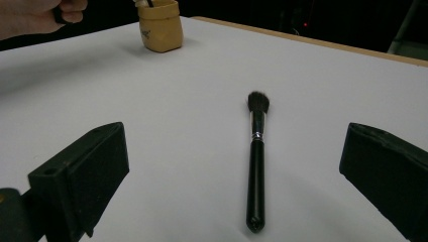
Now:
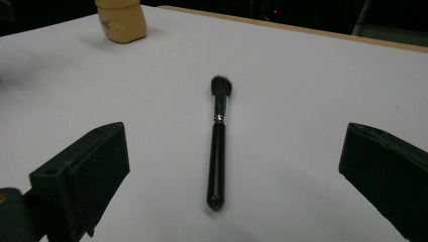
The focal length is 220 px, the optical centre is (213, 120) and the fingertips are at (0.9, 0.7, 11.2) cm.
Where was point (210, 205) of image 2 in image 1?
[250, 226]
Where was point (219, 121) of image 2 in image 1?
[257, 139]
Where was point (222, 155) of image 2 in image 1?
[262, 174]
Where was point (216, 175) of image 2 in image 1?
[256, 196]
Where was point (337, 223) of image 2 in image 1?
out of view
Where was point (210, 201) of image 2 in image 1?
[250, 222]
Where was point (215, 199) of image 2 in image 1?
[256, 220]
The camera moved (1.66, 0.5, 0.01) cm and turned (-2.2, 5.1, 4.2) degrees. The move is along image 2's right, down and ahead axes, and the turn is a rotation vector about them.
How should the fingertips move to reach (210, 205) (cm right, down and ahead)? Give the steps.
Same point in image 1: (250, 226)
Lens distortion: small
Corrected for the turn = (250, 226) rotated by (2.2, -5.1, -4.2) degrees = (237, 212)
Shift in x = 237 - 210 = 27 px
Pixels from centre = 237 - 213 = 24 px
Depth = (focal length * move right - pixels from centre * move ahead) / shift = (220 * 1.66 - 24 * 0.01) / 27 = (365.2 - 0.24) / 27 = 364.96 / 27 = 13.5 cm
Right of the camera = (x - centre x) * depth / focal length = (210 - 213) * 13.5 / 220 = -0.2 cm
Down from the camera = (y - centre y) * depth / focal length = (205 - 120) * 13.5 / 220 = 5.2 cm
Offset = (right, down, depth) - fingertips = (-0.2, 5.2, 13.5) - (0.9, 0.7, 11.2) = (-1.1, 4.5, 2.3) cm
Between the fingers? no
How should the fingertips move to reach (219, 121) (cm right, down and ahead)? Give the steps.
Same point in image 1: (257, 139)
Lens distortion: small
Corrected for the turn = (257, 139) rotated by (2.2, -5.1, -4.2) degrees = (238, 128)
Shift in x = 238 - 219 = 19 px
Pixels from centre = 238 - 213 = 25 px
Depth = (focal length * move right - pixels from centre * move ahead) / shift = (220 * 1.66 - 25 * 0.01) / 19 = (365.2 - 0.25) / 19 = 364.95 / 19 = 19.2 cm
Right of the camera = (x - centre x) * depth / focal length = (219 - 213) * 19.2 / 220 = 0.5 cm
Down from the camera = (y - centre y) * depth / focal length = (121 - 120) * 19.2 / 220 = 0.1 cm
Offset = (right, down, depth) - fingertips = (0.5, 0.1, 19.2) - (0.9, 0.7, 11.2) = (-0.4, -0.6, 8.0) cm
Between the fingers? no
